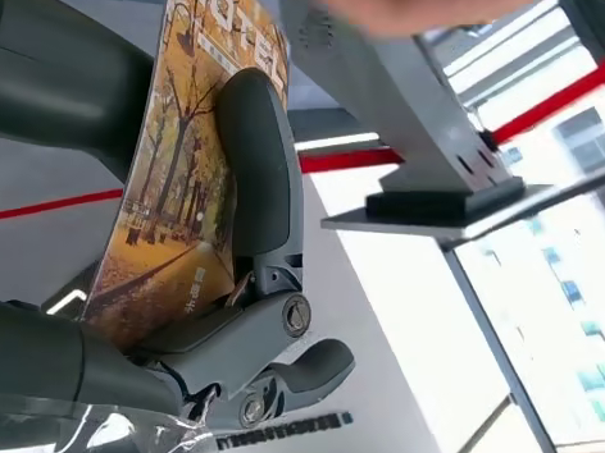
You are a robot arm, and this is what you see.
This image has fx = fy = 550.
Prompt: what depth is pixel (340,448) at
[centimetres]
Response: The camera is 261.6 cm from pixel (340,448).

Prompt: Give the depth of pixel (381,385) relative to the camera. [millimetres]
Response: Roughly 2545 mm from the viewpoint.

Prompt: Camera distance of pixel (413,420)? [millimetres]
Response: Around 2477 mm.

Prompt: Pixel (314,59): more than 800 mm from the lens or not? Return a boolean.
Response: true

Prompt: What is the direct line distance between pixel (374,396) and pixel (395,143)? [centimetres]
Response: It comes to 172.5 cm.

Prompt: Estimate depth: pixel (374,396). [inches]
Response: I'd estimate 100.5 in.

